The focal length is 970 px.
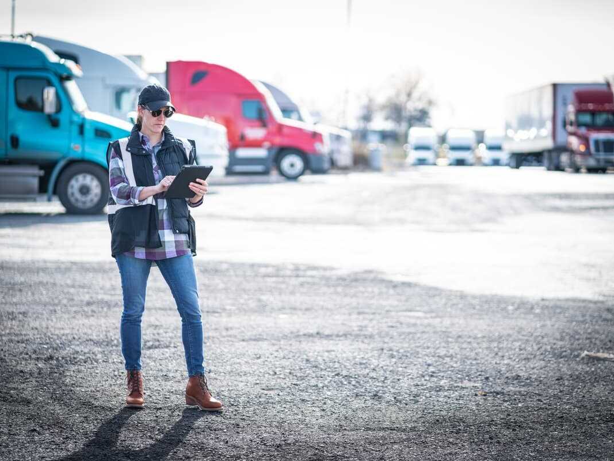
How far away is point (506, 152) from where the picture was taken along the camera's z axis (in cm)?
6071

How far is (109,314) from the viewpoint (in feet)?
26.0

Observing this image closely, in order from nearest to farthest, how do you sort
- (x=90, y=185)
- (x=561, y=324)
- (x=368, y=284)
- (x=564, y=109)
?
1. (x=561, y=324)
2. (x=368, y=284)
3. (x=90, y=185)
4. (x=564, y=109)

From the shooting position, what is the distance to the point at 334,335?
23.9ft

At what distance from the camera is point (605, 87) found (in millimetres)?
42242

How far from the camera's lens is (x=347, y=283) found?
1014 cm

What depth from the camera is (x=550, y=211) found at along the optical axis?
65.1 feet

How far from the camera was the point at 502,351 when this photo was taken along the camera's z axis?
22.5ft

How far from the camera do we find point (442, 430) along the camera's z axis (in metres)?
4.86

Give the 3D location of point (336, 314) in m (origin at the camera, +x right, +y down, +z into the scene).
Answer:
(0.25, 0.71, 8.25)

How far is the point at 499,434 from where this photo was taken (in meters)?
4.81

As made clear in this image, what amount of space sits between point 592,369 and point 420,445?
2179 millimetres

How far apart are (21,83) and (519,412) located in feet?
47.5

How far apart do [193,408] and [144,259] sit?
32.9 inches

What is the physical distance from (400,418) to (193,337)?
1185 mm

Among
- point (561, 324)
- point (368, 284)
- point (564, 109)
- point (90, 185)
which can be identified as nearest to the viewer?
point (561, 324)

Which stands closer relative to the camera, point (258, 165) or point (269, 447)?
point (269, 447)

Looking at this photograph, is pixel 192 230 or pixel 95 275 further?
pixel 95 275

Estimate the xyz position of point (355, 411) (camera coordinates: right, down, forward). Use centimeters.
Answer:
(26, 96, 518)

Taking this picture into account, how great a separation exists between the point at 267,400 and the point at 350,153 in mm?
37771

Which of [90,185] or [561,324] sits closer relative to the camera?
[561,324]

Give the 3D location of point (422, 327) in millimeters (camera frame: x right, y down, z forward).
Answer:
(912, 764, 7708)

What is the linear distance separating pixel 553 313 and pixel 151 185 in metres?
4.65
